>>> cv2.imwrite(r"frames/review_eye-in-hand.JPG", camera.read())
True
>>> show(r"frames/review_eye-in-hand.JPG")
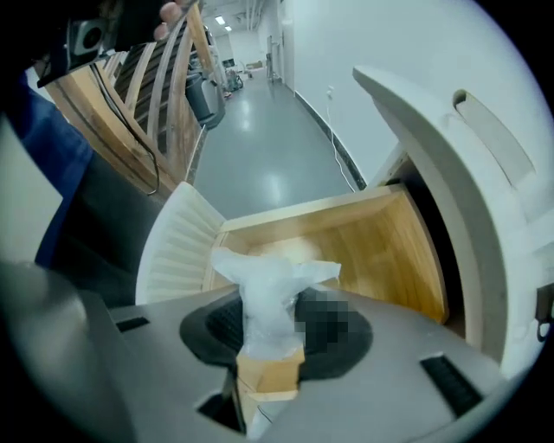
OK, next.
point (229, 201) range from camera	97.8 centimetres.
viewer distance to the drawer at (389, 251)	20.3 centimetres.
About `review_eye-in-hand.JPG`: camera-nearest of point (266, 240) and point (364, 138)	Point (266, 240).
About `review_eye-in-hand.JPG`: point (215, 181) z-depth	107.7 centimetres.
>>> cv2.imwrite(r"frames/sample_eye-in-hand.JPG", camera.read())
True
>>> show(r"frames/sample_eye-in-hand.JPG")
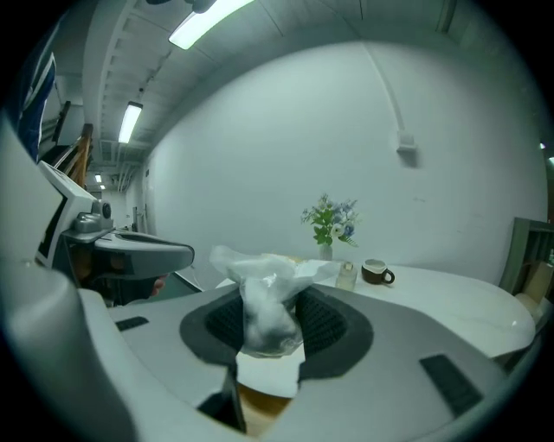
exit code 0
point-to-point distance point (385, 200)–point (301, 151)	48.3 centimetres.
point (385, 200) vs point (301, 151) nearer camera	Point (385, 200).
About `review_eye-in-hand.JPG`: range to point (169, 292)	8.9 centimetres.
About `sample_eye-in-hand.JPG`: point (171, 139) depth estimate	135.8 centimetres.
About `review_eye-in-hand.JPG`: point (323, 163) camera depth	100.9 centimetres.
